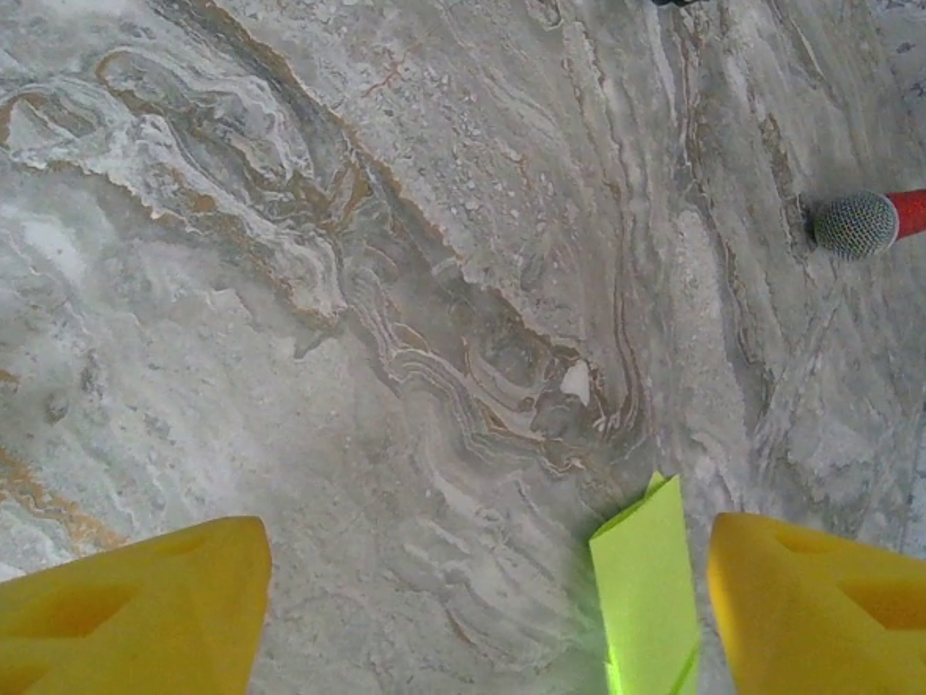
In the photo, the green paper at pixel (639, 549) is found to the right of the gripper.
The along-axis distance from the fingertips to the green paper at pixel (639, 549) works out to 15.8 centimeters.
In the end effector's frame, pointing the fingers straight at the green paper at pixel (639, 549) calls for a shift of 7.7 centimeters to the right and 16.3 centimeters down.
